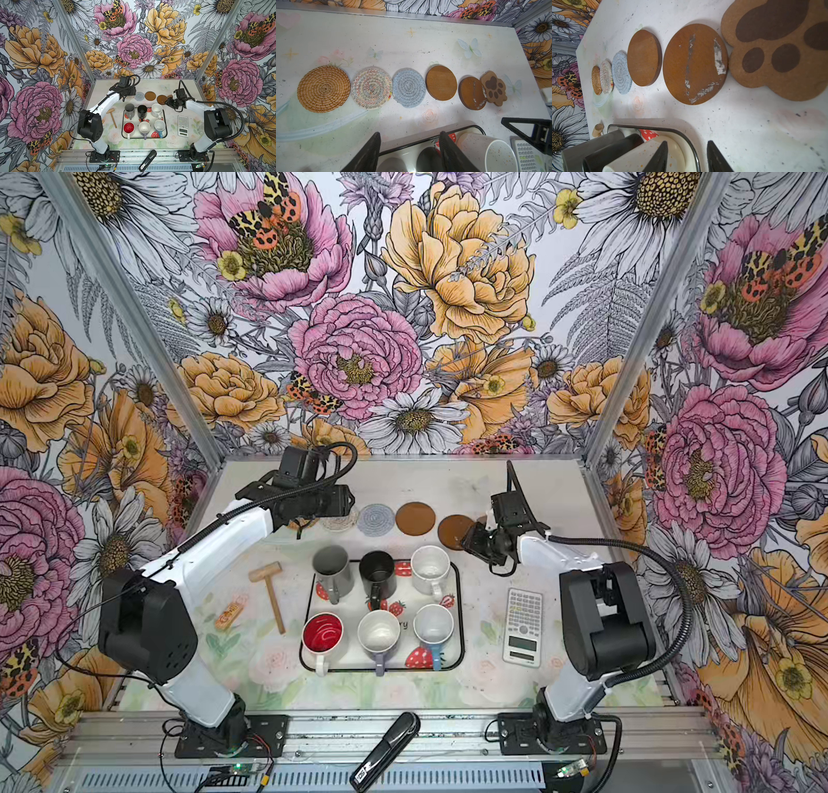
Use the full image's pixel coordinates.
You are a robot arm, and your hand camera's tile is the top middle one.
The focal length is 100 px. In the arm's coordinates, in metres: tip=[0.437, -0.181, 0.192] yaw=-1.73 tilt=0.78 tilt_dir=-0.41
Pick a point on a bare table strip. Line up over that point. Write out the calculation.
Bare table strip: pixel (410, 119)
Going straight down, the gripper lands at: (393, 122)
Offset right in the picture ≈ 0.045 m
Offset up in the picture ≈ 0.007 m
Picture right, in the arm's axes = (cos(yaw), sin(yaw)) = (cos(-1.73), sin(-1.73)) = (-0.159, -0.987)
Picture up, in the arm's axes = (-sin(yaw), cos(yaw)) = (0.987, -0.159)
Move = offset right × picture right + offset up × picture up = 0.045 × (-0.159, -0.987) + 0.007 × (0.987, -0.159) = (0.000, -0.046) m
New position = tip + move = (0.437, -0.181) + (0.000, -0.046) = (0.437, -0.227) m
Length of the move = √(0.000² + (-0.046)²) = 0.046 m
Lined up to begin with (within 0.02 m)? 0.046 ≥ 0.02, so no
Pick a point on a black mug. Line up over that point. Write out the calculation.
Black mug: pixel (428, 160)
Going straight down, the gripper lands at: (393, 122)
Offset right in the picture ≈ 0.075 m
Offset up in the picture ≈ -0.073 m
Picture right, in the arm's axes = (cos(yaw), sin(yaw)) = (cos(-1.73), sin(-1.73)) = (-0.159, -0.987)
Picture up, in the arm's axes = (-sin(yaw), cos(yaw)) = (0.987, -0.159)
Move = offset right × picture right + offset up × picture up = 0.075 × (-0.159, -0.987) + (-0.073) × (0.987, -0.159) = (-0.084, -0.062) m
New position = tip + move = (0.437, -0.181) + (-0.084, -0.062) = (0.353, -0.243) m
Length of the move = √((-0.084)² + (-0.062)²) = 0.104 m
Lined up to begin with (within 0.02 m)? 0.104 ≥ 0.02, so no
